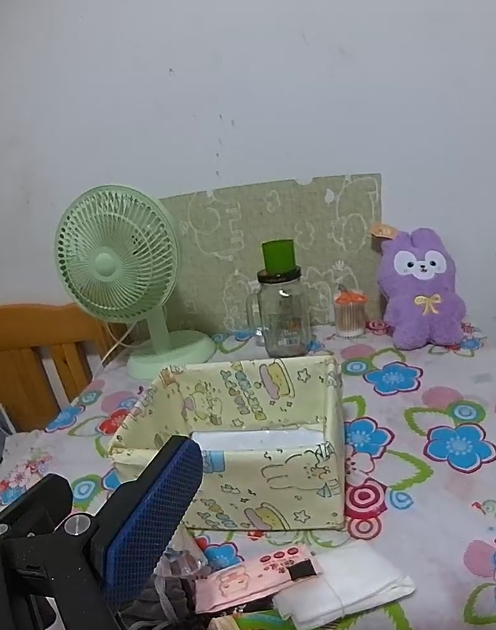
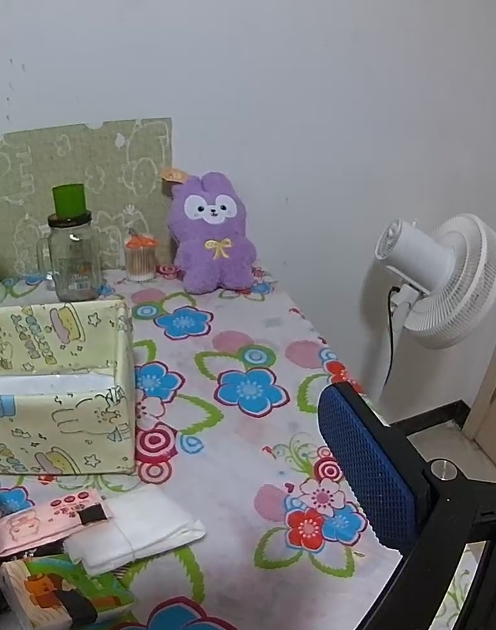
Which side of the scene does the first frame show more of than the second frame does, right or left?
left

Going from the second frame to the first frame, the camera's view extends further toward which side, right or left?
left

